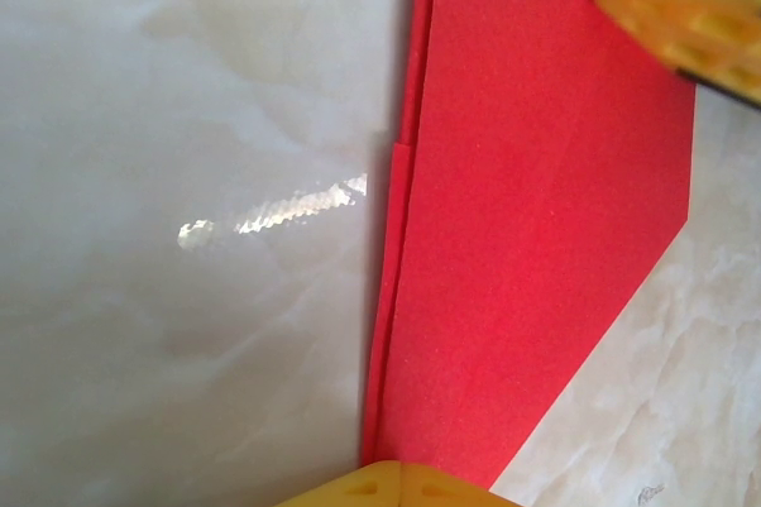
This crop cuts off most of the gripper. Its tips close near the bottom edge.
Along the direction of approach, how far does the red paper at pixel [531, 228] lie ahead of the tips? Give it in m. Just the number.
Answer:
0.034
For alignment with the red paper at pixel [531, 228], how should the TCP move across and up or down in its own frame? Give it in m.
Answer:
right 0.028; up 0.041
